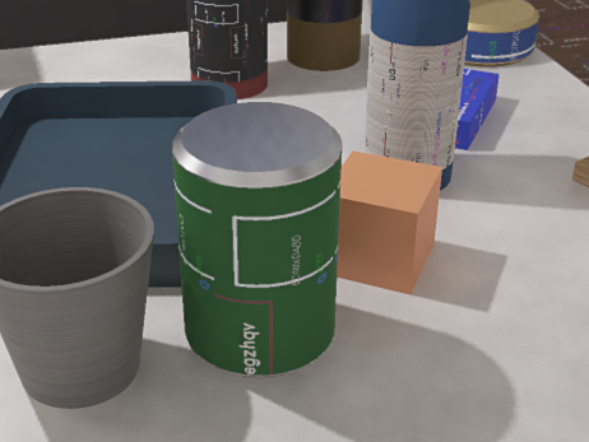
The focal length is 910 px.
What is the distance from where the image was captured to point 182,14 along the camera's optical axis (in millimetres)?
1159

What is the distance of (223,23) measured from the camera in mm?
645

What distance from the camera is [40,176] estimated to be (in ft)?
1.888

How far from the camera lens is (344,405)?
0.413 meters

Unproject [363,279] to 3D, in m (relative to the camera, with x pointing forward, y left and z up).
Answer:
(0.488, -0.036, -0.031)

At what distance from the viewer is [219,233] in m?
0.382

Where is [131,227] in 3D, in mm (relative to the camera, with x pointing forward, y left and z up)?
(416, 75, -3)

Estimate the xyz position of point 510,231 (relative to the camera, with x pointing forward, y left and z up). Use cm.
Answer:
(53.4, -12.3, -0.6)

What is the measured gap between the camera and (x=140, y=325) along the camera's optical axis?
16.09 inches

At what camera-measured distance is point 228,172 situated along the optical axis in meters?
0.368

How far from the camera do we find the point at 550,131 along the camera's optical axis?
638mm

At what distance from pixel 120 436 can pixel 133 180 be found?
216 millimetres

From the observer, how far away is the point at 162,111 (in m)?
0.645
